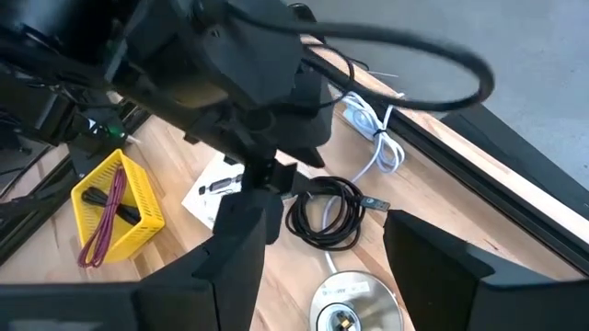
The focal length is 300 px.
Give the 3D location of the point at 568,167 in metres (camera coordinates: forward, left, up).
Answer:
(1.012, -0.914, -0.002)

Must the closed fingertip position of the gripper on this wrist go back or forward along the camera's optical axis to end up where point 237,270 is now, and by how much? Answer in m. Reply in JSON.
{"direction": "back", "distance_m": 0.037}

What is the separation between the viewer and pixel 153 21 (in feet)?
0.447

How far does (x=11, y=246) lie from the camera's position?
578mm

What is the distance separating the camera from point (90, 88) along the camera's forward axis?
0.526ft

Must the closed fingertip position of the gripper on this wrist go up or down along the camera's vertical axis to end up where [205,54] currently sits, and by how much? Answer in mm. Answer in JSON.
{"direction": "up", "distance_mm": 67}

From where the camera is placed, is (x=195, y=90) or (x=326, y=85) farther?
(x=326, y=85)

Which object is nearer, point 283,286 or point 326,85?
point 326,85

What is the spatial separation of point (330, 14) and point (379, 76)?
528mm

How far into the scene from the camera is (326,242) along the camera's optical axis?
0.345 meters

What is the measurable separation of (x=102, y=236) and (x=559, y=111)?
142.4 centimetres

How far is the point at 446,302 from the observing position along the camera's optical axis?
0.068m

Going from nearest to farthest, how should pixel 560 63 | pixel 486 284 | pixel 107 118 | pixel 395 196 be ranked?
pixel 486 284, pixel 395 196, pixel 107 118, pixel 560 63

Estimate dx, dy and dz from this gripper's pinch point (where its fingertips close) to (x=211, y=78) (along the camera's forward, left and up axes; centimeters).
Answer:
(2.8, 5.2, 5.9)

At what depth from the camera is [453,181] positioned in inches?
13.20

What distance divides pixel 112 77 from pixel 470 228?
339 mm

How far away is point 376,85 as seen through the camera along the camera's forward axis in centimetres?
40.6

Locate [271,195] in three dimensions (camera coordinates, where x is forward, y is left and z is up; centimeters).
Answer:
(23.3, 2.3, -2.2)

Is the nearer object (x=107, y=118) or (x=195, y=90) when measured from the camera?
(x=195, y=90)

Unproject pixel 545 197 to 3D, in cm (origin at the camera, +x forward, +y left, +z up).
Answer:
(29.2, -24.1, -3.0)

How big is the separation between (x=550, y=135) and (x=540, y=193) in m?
1.025

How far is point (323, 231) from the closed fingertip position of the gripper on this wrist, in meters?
0.248

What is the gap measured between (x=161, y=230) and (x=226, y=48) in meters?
0.409

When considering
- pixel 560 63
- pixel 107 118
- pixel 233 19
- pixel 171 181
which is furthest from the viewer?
pixel 560 63

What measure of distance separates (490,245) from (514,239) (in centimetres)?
2.3

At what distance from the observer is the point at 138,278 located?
451 millimetres

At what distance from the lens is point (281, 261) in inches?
14.88
